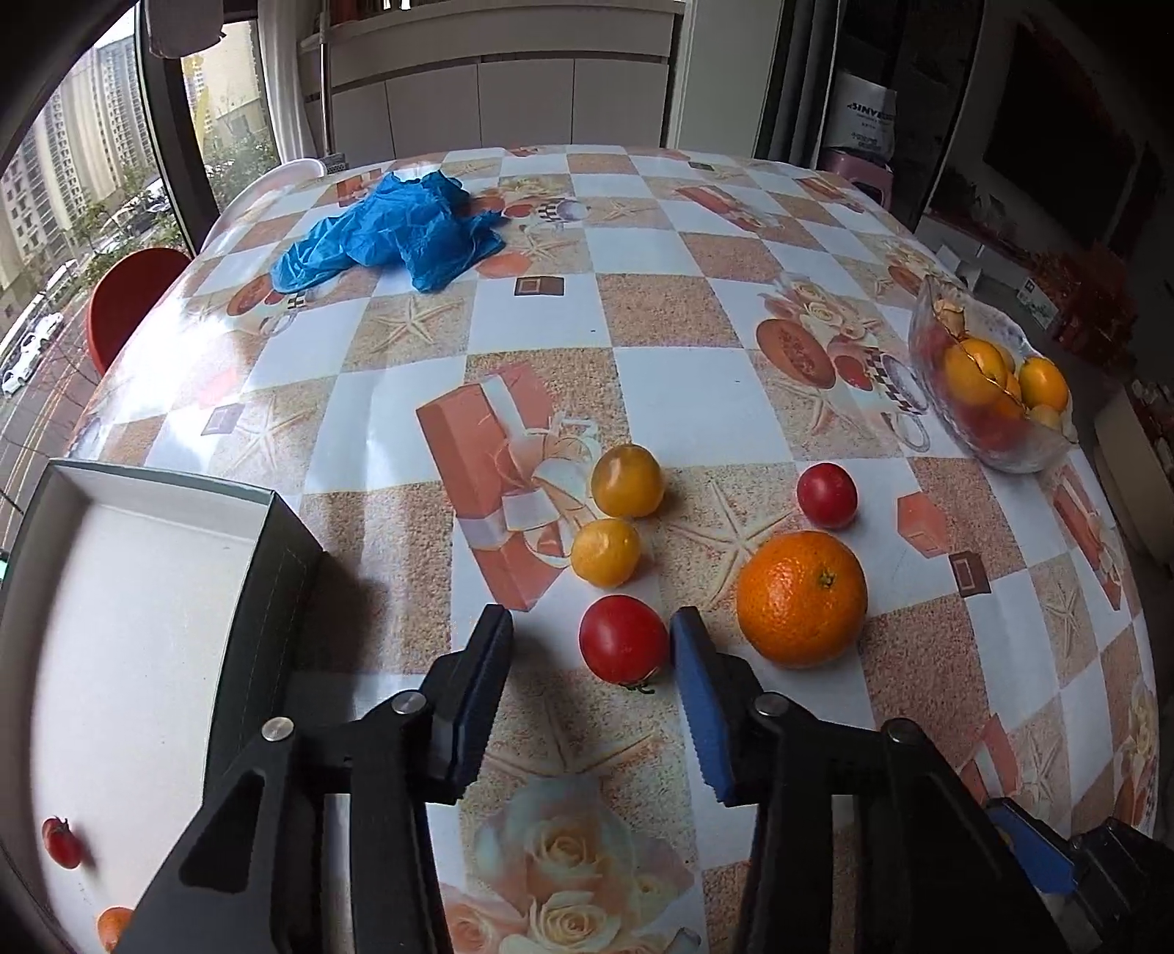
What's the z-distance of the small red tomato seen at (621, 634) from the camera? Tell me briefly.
Looking through the camera, the small red tomato seen at (621, 634) is about 110 millimeters away.
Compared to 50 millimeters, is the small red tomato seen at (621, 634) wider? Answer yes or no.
no
